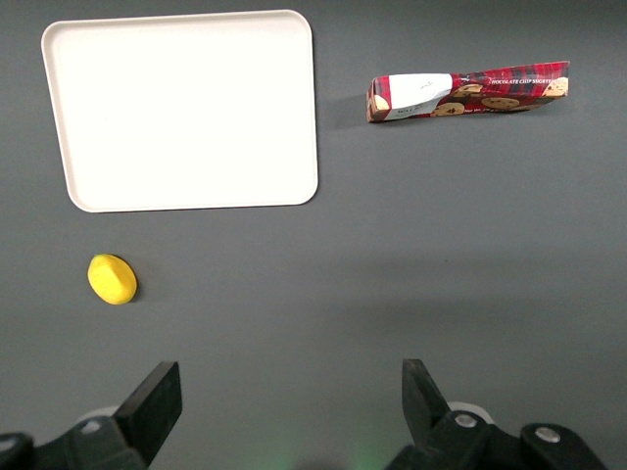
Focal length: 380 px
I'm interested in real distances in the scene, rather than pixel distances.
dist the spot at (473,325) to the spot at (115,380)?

approx. 0.607 meters

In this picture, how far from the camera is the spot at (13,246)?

approx. 0.603 meters

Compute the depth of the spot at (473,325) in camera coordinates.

approx. 0.603 meters

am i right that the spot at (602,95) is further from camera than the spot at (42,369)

nope

